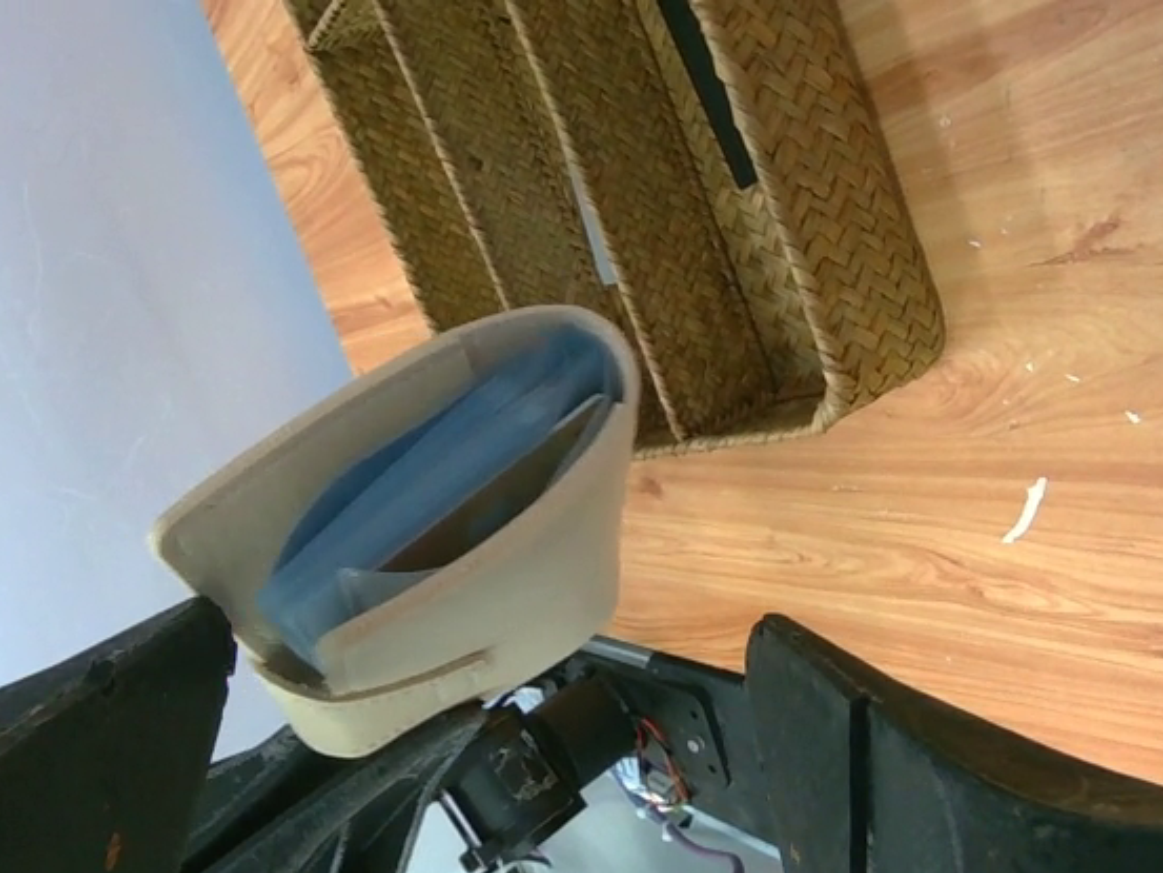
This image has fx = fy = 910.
For my lab report, what is the width of the cream-beige card holder?

7.3 centimetres

How far off is the woven tray from whoever took this picture?

36.3 centimetres

